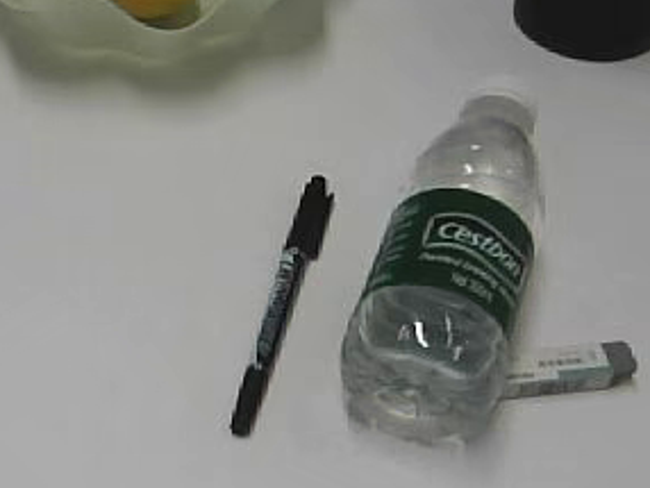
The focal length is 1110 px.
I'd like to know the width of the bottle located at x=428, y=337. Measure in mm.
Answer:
53 millimeters
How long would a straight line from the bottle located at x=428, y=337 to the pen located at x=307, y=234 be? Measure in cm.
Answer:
10.5 centimeters
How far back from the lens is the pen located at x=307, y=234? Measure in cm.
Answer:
47.7 centimeters
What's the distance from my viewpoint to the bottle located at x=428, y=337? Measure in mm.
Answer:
389 millimeters
